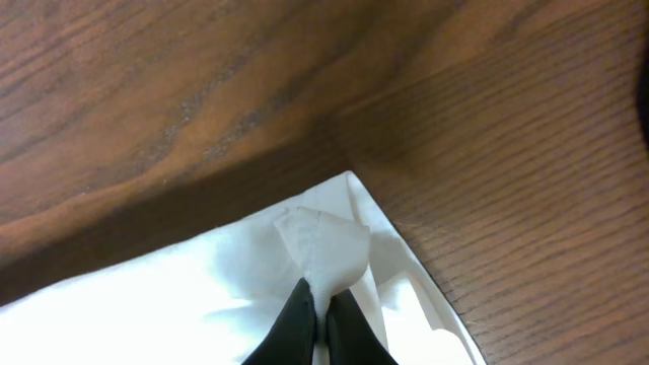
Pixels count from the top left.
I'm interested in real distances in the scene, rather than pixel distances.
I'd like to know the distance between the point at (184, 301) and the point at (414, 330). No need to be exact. 4 inches
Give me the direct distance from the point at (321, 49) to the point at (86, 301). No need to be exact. 6 inches
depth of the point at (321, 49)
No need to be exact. 6 inches
